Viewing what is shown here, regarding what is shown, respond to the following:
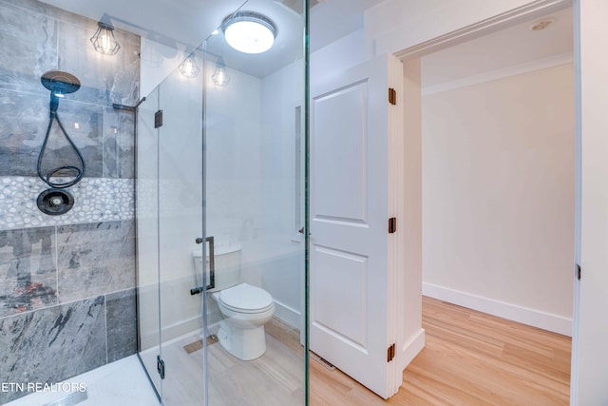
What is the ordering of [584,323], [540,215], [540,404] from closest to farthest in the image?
[584,323] < [540,404] < [540,215]

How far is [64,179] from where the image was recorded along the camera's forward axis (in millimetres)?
1584

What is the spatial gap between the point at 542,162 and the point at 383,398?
230cm

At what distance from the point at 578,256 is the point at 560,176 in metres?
1.61

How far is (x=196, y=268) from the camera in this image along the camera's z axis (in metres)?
1.64

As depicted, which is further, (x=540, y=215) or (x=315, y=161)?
(x=540, y=215)

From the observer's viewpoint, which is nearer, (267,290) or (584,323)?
(584,323)

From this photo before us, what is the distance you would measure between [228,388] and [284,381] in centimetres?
37

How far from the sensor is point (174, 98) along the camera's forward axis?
65.0 inches

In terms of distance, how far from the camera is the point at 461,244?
2.68 meters

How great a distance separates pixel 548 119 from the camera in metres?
2.22

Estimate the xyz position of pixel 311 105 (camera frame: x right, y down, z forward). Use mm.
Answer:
(51, -699, 1867)

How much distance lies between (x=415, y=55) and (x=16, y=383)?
2.91 metres

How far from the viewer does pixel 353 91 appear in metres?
1.63

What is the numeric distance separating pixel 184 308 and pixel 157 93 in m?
1.40

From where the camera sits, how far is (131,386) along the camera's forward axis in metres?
1.61

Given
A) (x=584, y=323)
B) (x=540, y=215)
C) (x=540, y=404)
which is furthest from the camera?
(x=540, y=215)

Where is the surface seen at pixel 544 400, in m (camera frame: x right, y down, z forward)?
(1.38, 1.13, 1.50)

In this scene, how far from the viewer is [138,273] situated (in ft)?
6.13

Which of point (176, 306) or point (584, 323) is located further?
point (176, 306)

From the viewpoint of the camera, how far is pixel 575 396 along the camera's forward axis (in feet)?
3.38

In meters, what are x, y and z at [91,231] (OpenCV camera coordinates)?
(-1.38, 0.19, 1.70)

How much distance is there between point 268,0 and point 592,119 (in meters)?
1.44
